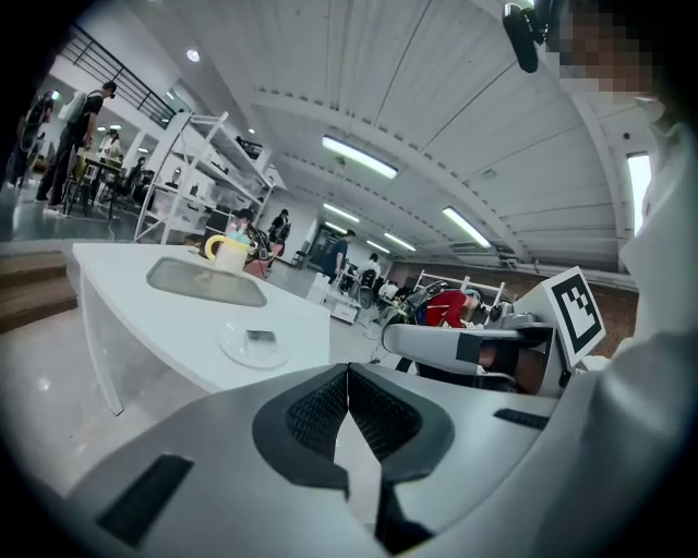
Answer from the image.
Out of point x=422, y=192 and point x=484, y=273, which is closer in?
point x=422, y=192
Depth reading at point x=485, y=240? Round it.
approx. 2.5 meters
Nearer to camera: point x=336, y=132, or point x=430, y=153?
point x=430, y=153
